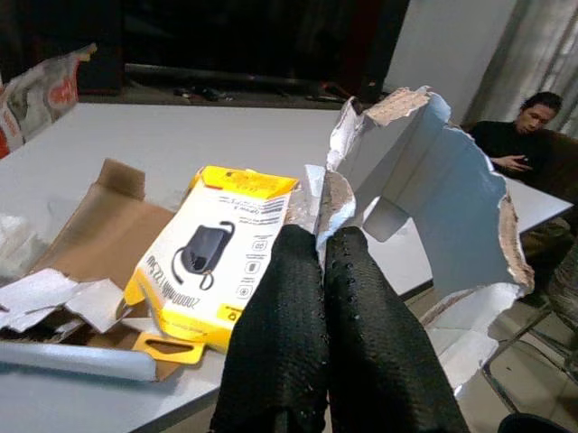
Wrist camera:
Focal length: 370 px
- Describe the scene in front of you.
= My black gripper fingers are in front of a white table, by a large piece of torn cardboard. On the table there is a yellow and white package with a dark device pictured on it, next to an open, torn cardboard box. A person in dark clothing is sitting in the background on the right.
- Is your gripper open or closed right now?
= Closed, or very nearly so.
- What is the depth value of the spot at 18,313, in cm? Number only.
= 20.9
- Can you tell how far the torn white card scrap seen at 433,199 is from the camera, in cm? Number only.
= 15.6
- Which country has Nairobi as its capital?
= Kenya.
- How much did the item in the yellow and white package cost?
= I can't tell from the photo.
